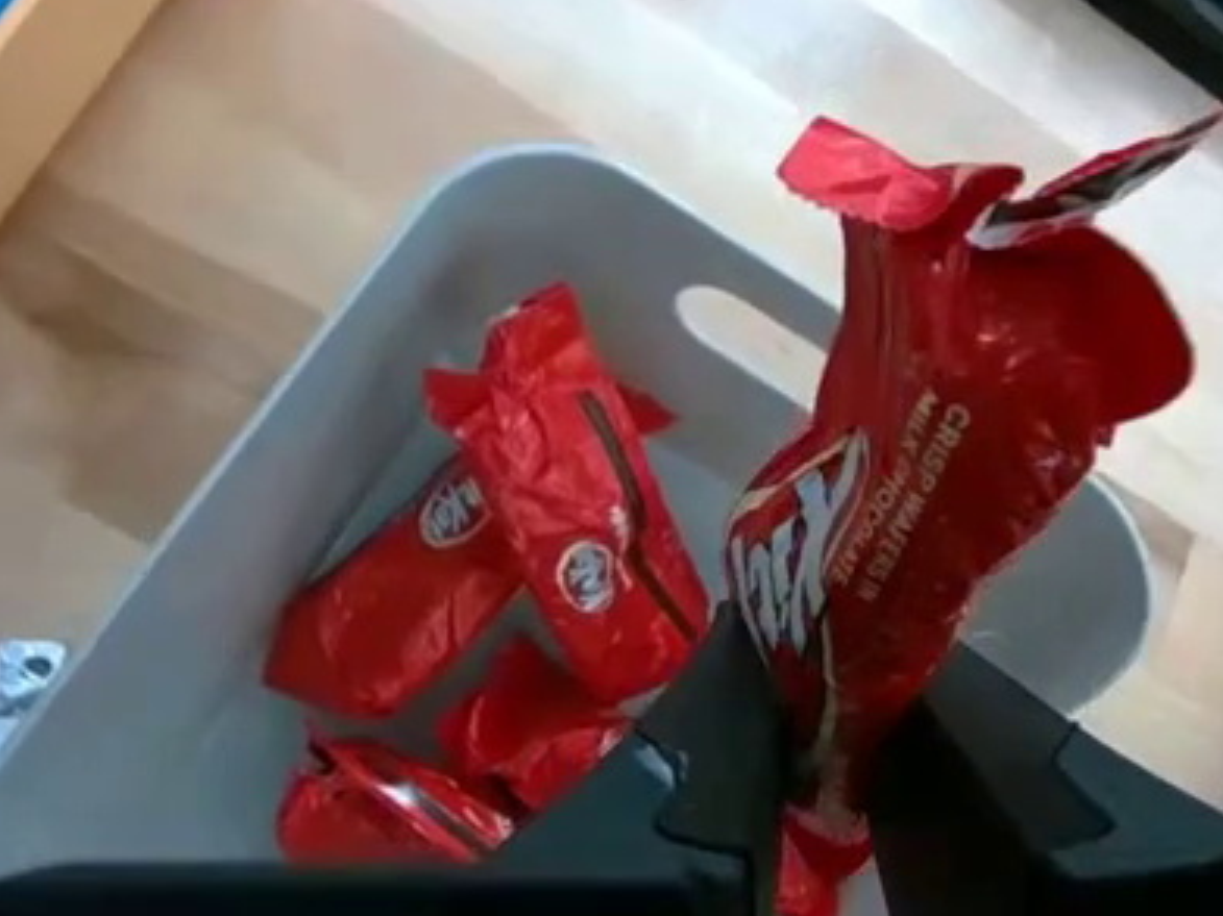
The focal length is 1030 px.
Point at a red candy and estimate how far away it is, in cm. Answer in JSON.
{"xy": [536, 414], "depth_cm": 15.6}
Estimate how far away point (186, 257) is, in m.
0.22
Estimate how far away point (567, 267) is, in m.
0.18
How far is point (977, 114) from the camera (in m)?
0.29
